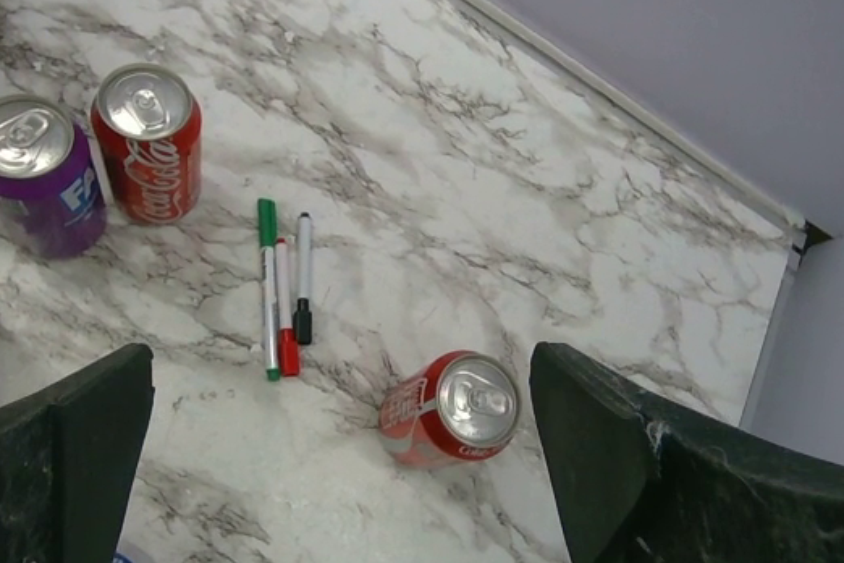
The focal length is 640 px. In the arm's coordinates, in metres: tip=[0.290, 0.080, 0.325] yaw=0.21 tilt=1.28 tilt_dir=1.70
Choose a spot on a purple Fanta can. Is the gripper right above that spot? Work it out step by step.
Purple Fanta can: at (29, 157)
Where the gripper would land: (242, 472)
Offset right in the image: about -0.135 m
Offset up in the image: about 0.154 m
Image right, in the arm's axes = (cos(yaw), sin(yaw)) = (cos(0.21), sin(0.21)) = (0.978, 0.208)
Image up, in the arm's axes = (-sin(yaw), cos(yaw)) = (-0.208, 0.978)
Move = offset right * image right + offset up * image up = -0.135 * (0.978, 0.208) + 0.154 * (-0.208, 0.978) = (-0.164, 0.123) m
New position = tip + move = (0.290, 0.080) + (-0.164, 0.123) = (0.126, 0.203) m
Distance to move = sqrt((-0.164)^2 + 0.123^2) = 0.205 m
Lined up (within 0.02 m)? 0.205 >= 0.02, so no
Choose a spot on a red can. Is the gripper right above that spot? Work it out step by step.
Red can: at (147, 118)
Where the gripper would land: (242, 472)
Offset right in the image: about -0.075 m
Offset up in the image: about 0.188 m
Image right, in the arm's axes = (cos(yaw), sin(yaw)) = (cos(0.21), sin(0.21)) = (0.978, 0.208)
Image up, in the arm's axes = (-sin(yaw), cos(yaw)) = (-0.208, 0.978)
Move = offset right * image right + offset up * image up = -0.075 * (0.978, 0.208) + 0.188 * (-0.208, 0.978) = (-0.112, 0.168) m
New position = tip + move = (0.290, 0.080) + (-0.112, 0.168) = (0.178, 0.248) m
Distance to move = sqrt((-0.112)^2 + 0.168^2) = 0.202 m
Lined up (within 0.02 m)? 0.202 >= 0.02, so no
